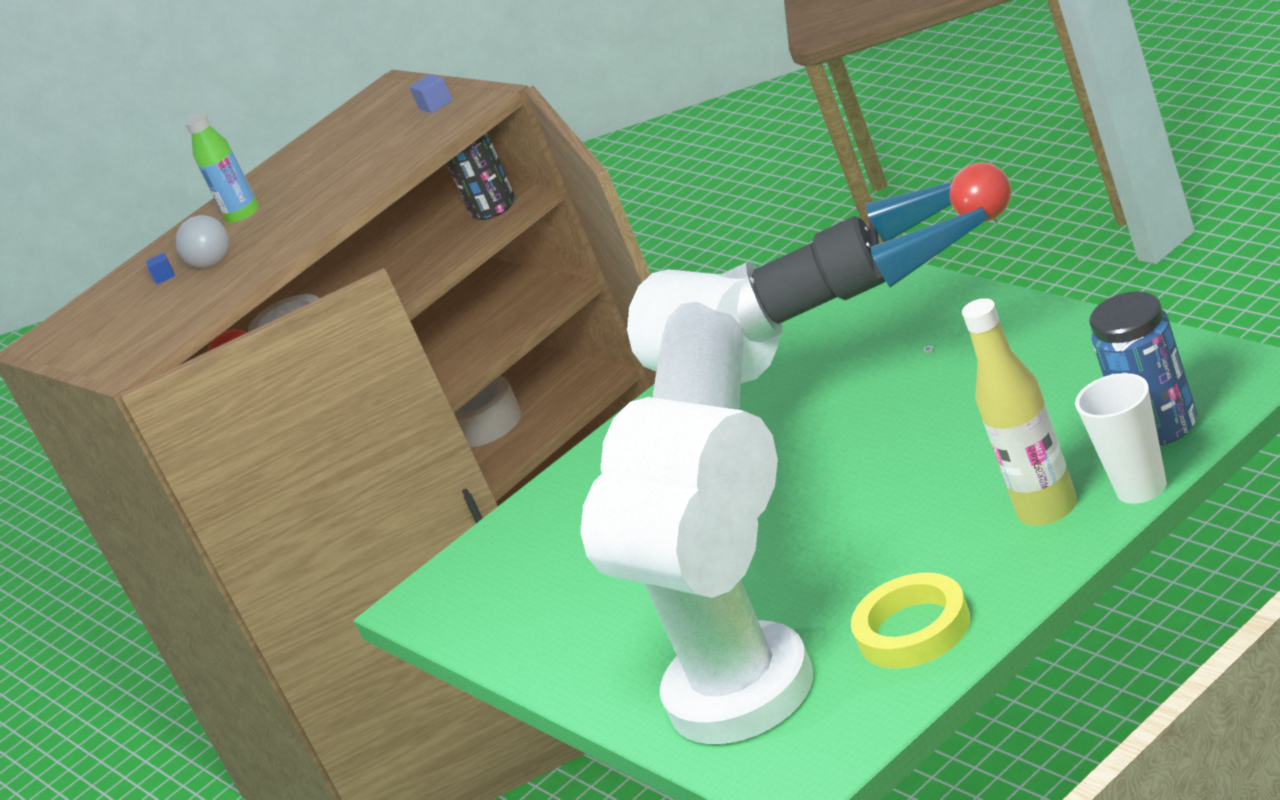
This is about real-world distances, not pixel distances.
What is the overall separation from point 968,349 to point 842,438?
177 mm

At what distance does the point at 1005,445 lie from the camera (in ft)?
8.17

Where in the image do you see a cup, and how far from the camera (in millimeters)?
[1124, 435], 2457 millimeters

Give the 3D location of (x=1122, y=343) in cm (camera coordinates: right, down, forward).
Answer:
(45.4, -5.3, 251.0)

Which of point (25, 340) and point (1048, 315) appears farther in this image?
point (25, 340)

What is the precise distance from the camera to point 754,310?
2.69 m

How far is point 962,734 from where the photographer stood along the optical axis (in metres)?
3.34

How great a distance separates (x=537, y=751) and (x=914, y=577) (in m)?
1.18

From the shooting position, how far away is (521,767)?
3561 millimetres

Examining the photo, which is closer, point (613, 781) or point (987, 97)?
point (613, 781)

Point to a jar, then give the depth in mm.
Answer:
(1146, 355), 2510 mm

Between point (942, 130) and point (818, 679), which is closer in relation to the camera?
point (818, 679)

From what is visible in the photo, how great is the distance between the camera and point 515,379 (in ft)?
12.60

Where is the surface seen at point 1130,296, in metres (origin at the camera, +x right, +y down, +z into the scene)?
(0.468, -0.099, 2.544)

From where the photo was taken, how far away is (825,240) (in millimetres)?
2680

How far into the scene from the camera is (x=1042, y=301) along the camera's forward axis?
9.405 ft

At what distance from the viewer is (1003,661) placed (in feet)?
7.84

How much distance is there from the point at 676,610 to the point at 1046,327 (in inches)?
25.51

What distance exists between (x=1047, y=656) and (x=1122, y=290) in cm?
85.6
